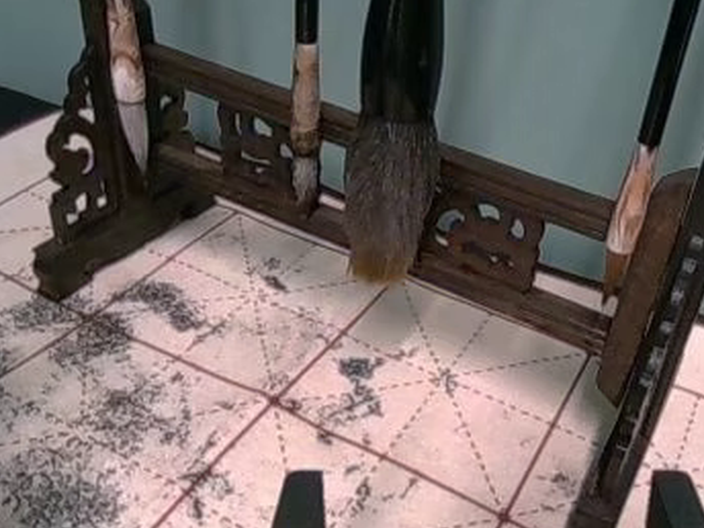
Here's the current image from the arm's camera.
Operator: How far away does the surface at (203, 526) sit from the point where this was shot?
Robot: In this image, the depth of the surface at (203, 526) is roughly 28.4 cm.
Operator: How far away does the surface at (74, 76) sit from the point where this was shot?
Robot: In this image, the depth of the surface at (74, 76) is roughly 34.3 cm.
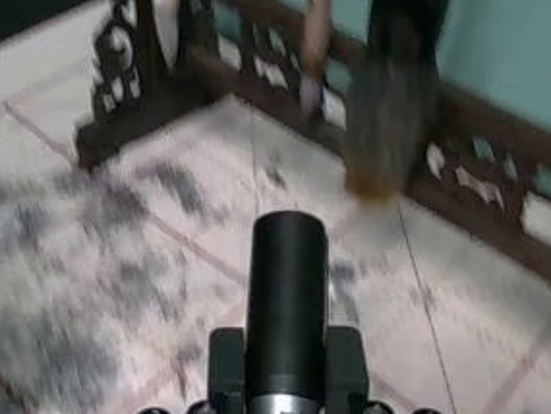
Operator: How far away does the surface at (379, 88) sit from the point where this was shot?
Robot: In this image, the depth of the surface at (379, 88) is roughly 25.5 cm.
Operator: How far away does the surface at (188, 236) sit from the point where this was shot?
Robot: In this image, the depth of the surface at (188, 236) is roughly 36.1 cm.
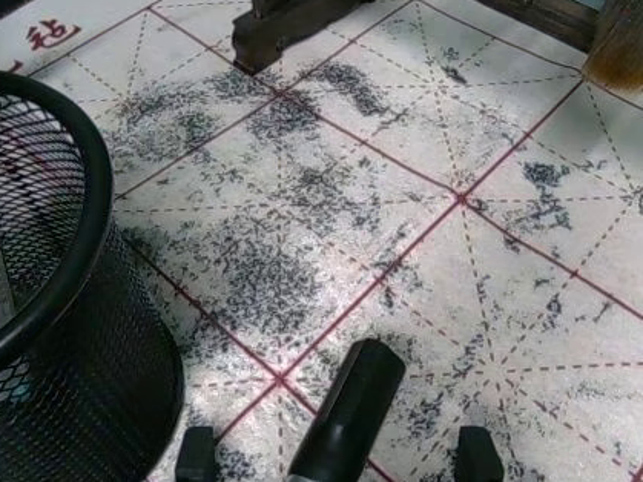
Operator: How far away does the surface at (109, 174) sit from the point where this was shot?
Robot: In this image, the depth of the surface at (109, 174) is roughly 12.3 cm.
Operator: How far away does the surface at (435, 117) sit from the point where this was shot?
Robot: In this image, the depth of the surface at (435, 117) is roughly 27.0 cm.
